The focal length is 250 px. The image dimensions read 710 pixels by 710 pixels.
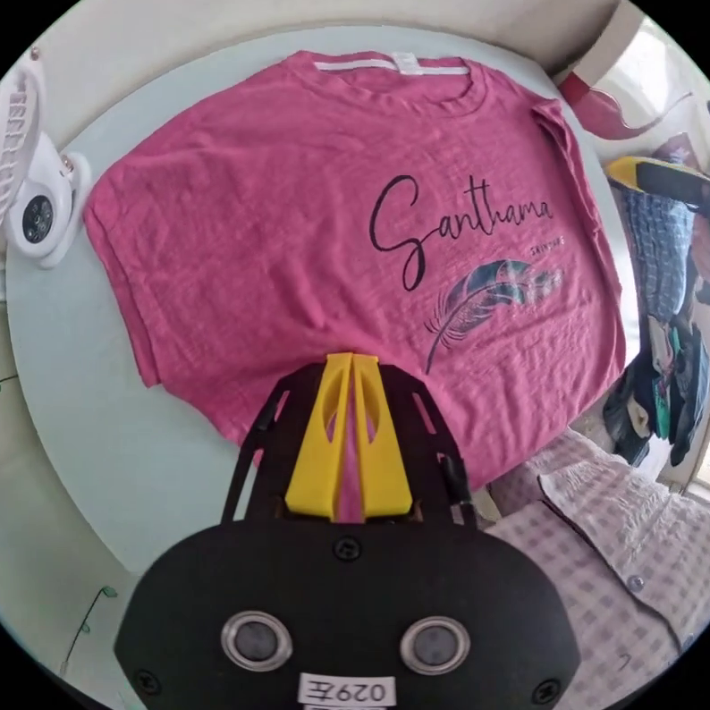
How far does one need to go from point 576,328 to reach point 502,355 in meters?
0.147

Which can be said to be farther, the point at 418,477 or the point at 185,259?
the point at 185,259

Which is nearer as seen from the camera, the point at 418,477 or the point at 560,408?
the point at 418,477

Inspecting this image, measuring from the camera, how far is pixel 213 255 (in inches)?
7.41

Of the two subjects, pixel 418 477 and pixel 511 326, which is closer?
pixel 418 477

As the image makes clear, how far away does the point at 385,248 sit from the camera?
21.1 cm

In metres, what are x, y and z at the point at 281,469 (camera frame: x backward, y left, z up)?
(-0.069, 0.022, -0.034)

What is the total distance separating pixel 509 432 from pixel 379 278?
9.41 inches

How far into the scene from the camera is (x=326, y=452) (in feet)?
0.246

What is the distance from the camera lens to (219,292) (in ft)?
0.636

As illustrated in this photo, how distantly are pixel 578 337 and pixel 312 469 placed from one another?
0.385 metres

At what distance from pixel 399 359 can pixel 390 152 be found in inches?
7.96

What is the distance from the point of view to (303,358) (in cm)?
21.1

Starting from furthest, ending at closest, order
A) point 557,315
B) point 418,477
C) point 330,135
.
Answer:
point 557,315
point 330,135
point 418,477

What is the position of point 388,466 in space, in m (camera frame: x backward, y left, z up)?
(-0.071, -0.010, -0.033)

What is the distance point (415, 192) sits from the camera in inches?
8.10

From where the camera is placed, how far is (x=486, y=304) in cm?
23.5

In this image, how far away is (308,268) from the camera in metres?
0.204

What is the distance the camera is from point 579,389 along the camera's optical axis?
0.280 meters

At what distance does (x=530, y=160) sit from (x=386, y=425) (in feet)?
1.223

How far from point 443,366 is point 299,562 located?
222mm

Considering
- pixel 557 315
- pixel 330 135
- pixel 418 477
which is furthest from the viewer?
pixel 557 315

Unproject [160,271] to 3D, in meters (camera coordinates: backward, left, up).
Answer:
(-0.181, 0.177, 0.076)
